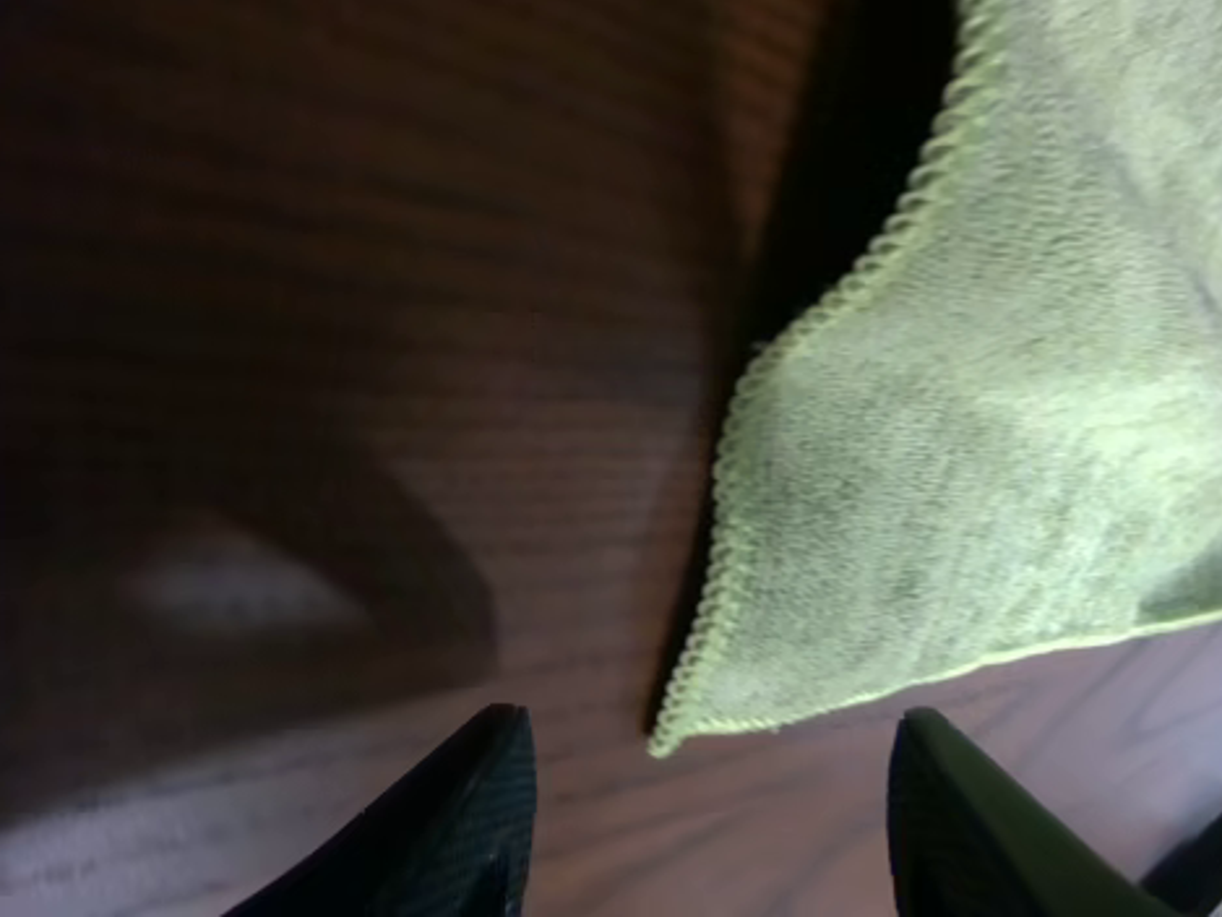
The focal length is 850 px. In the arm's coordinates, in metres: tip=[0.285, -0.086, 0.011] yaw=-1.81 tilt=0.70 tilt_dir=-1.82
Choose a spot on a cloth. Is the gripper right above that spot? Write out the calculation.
Cloth: at (1020, 483)
Where the gripper would land: (580, 641)
Offset right in the image ≈ 0.094 m
Offset up in the image ≈ -0.006 m (as if seen from straight overhead; perspective puts the point's pixel above the landing spot)
Image right, in the arm's axes = (cos(yaw), sin(yaw)) = (cos(-1.81), sin(-1.81)) = (-0.237, -0.972)
Image up, in the arm's axes = (-sin(yaw), cos(yaw)) = (0.972, -0.237)
Move = offset right · image right + offset up · image up = 0.094 · (-0.237, -0.972) + (-0.006) · (0.972, -0.237) = (-0.028, -0.090) m
New position = tip + move = (0.285, -0.086) + (-0.028, -0.090) = (0.257, -0.176) m
Distance to move = √((-0.028)² + (-0.090)²) = 0.094 m
Lined up (within 0.02 m)? 0.094 ≥ 0.02, so no
